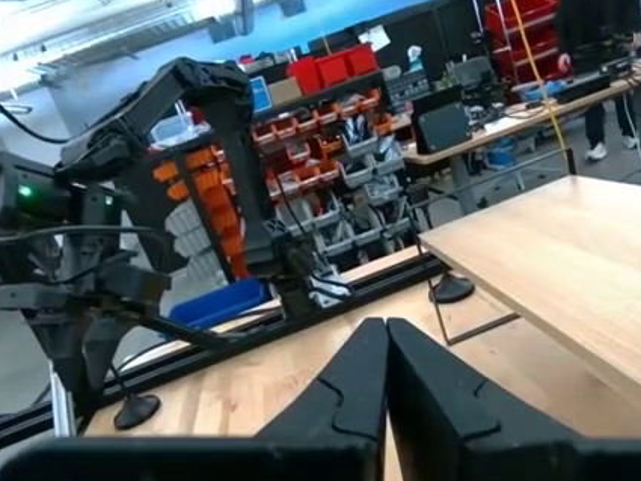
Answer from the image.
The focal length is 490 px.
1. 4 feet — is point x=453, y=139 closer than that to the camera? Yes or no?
no
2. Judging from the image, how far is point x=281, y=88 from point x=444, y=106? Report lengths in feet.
2.6 feet
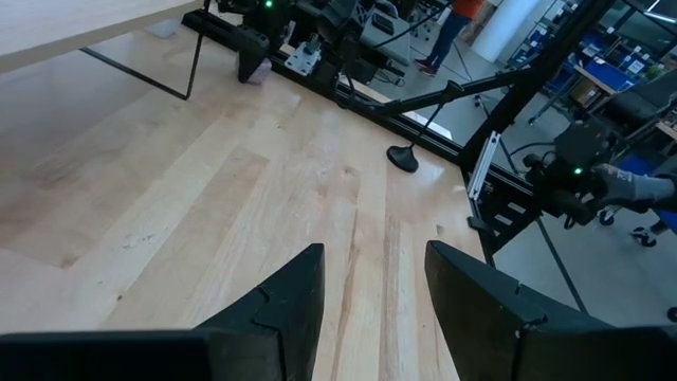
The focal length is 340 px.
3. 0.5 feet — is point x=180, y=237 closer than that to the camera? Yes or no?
no
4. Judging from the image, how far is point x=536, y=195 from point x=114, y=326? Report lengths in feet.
2.8 feet
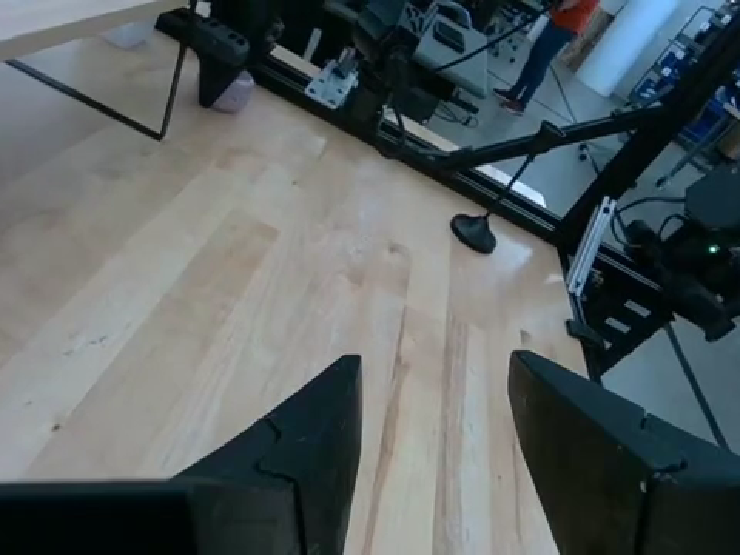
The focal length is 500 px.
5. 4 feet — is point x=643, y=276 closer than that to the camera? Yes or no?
yes
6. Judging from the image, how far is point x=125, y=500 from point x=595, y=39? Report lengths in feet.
18.6 feet
